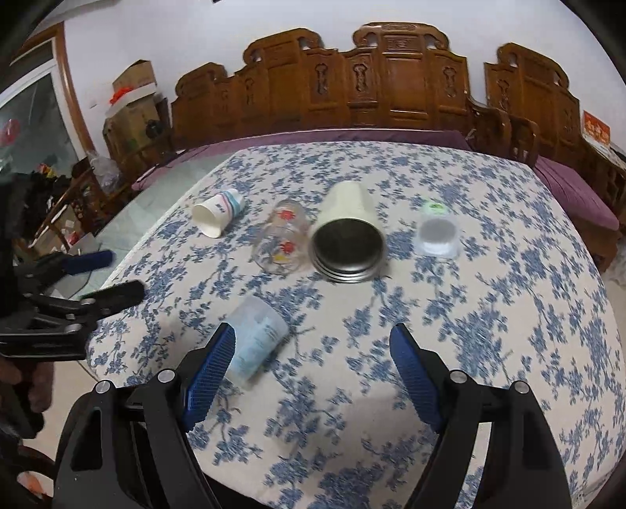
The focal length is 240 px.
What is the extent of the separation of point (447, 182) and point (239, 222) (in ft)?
1.407

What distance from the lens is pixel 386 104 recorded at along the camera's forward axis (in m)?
1.070

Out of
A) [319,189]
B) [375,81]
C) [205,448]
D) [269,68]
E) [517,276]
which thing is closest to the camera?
[205,448]

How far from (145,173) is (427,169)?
5.653 feet

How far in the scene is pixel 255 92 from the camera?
126.1 cm

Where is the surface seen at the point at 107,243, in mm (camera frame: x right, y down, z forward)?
(-624, -42, 539)

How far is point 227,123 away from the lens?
1436 mm

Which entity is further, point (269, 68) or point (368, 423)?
point (269, 68)

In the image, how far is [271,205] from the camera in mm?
460

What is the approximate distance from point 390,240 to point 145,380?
0.388 m

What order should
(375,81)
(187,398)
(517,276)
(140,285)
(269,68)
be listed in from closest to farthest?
1. (187,398)
2. (140,285)
3. (517,276)
4. (375,81)
5. (269,68)

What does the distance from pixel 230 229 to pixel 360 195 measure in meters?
0.248

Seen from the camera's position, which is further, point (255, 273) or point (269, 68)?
point (269, 68)

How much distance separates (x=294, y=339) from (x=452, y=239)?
0.768 ft

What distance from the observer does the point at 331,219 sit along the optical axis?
0.245 metres

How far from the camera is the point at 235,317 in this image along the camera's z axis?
0.225 metres

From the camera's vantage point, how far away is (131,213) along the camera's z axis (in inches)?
25.38

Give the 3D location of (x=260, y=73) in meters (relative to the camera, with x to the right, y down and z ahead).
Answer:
(-0.326, -1.133, 1.182)

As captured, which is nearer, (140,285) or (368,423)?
(140,285)

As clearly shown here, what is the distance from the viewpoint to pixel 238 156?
0.741 metres

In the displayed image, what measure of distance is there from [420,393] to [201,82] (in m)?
1.999

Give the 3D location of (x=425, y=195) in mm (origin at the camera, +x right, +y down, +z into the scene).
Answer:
(210, -111, 411)

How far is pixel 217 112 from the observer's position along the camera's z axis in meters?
1.408
